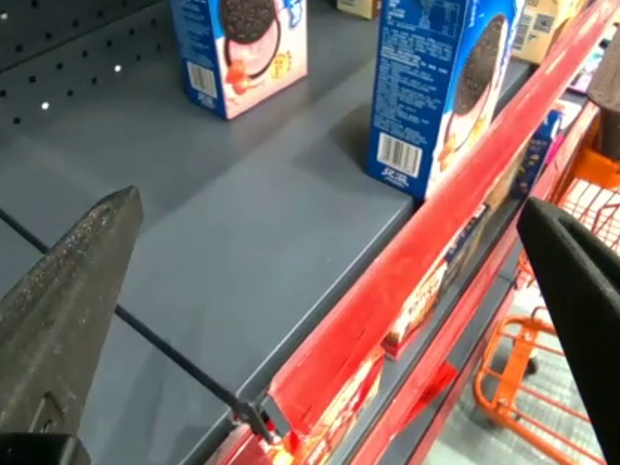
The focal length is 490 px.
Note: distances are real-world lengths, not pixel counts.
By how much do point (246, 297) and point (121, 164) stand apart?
141 mm

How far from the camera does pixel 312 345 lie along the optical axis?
0.247 m

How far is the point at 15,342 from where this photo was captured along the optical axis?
76 millimetres

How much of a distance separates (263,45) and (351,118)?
84mm

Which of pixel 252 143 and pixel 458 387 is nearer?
pixel 252 143

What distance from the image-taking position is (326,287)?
0.270 metres

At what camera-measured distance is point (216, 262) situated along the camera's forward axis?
27.6 cm

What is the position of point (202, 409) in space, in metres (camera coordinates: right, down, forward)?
(-0.050, 0.082, 0.222)

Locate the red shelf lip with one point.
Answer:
(411, 283)

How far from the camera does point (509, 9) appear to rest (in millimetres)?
284

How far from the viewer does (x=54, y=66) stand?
0.363 metres

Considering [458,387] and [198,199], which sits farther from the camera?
[458,387]

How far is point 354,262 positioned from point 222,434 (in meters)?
0.118

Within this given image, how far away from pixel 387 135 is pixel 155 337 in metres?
0.182

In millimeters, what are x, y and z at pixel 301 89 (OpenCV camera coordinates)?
(-8, -114, 393)

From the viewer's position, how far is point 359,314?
0.274 meters

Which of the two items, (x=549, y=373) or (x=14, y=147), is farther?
(x=549, y=373)

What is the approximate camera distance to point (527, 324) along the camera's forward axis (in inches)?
44.33
